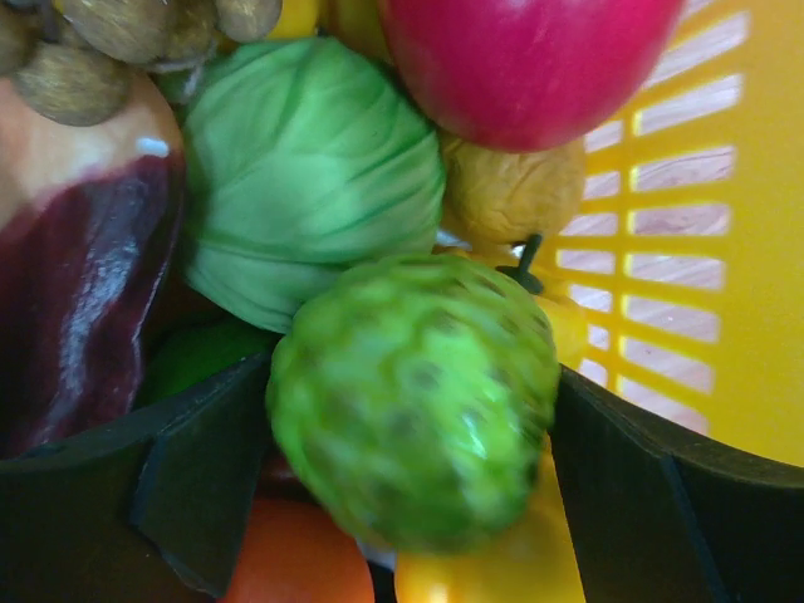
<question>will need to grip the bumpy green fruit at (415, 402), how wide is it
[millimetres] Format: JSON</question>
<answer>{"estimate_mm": 67}</answer>
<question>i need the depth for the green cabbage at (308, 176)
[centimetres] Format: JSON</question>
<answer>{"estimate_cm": 13.0}</answer>
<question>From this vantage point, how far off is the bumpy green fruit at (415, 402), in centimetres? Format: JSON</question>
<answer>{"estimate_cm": 9.8}</answer>
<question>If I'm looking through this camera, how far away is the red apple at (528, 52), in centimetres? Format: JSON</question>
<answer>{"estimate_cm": 10.9}</answer>
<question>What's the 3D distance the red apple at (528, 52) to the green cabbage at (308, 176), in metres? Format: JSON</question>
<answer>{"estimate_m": 0.062}</answer>
